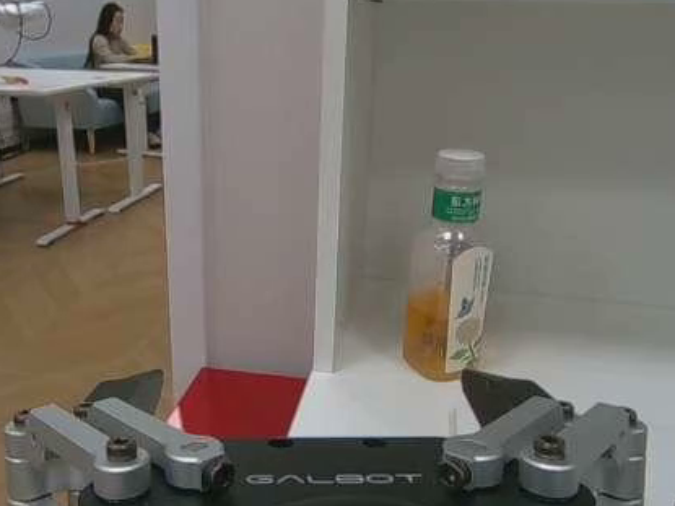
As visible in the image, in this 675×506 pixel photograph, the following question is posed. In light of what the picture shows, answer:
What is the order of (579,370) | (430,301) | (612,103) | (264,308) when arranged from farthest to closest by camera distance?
1. (264,308)
2. (612,103)
3. (579,370)
4. (430,301)

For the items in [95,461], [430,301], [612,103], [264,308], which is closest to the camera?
[95,461]

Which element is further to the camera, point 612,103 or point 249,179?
point 249,179

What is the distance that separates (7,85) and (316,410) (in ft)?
9.98

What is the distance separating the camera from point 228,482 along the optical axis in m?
0.13

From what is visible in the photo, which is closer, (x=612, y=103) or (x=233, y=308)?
(x=612, y=103)

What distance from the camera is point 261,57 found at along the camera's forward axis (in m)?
0.74

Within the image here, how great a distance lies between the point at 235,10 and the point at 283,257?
0.31 meters

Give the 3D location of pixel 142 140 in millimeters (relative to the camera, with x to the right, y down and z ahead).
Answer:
(-1193, -688, 3798)

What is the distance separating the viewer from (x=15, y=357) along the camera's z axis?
1.99 m

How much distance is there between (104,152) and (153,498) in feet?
16.64

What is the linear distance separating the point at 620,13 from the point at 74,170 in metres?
2.88

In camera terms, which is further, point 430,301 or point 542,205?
point 542,205

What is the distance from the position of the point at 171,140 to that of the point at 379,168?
26.1 cm

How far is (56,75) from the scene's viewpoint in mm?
3344

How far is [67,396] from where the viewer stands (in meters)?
1.79

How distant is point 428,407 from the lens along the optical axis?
0.55 m

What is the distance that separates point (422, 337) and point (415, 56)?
0.32 m

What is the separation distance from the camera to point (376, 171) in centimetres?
76.1

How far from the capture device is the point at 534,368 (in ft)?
2.03

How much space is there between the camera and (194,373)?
2.936 feet

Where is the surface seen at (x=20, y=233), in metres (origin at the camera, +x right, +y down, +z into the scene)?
(-1.586, -0.098, 3.061)

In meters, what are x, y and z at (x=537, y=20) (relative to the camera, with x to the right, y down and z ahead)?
(0.208, -0.244, 0.680)
